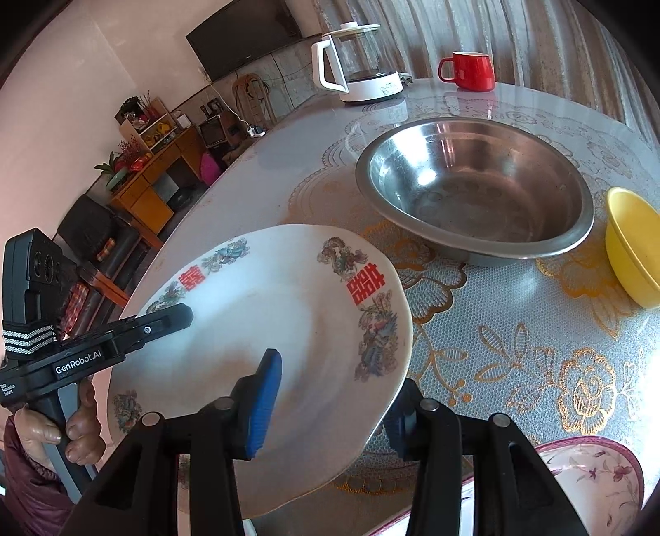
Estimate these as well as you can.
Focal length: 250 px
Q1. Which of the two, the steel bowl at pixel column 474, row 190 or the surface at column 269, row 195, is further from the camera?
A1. The surface at column 269, row 195 is deeper.

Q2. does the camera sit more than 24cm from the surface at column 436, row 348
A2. No.

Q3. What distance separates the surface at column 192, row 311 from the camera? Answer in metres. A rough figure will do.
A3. 0.18m.

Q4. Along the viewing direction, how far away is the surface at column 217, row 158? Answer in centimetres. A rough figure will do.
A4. Depth: 217cm.

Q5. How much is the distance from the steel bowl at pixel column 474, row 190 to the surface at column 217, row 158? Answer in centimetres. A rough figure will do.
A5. ~265cm

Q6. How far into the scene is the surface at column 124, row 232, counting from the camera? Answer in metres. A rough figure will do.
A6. Looks like 1.82m.

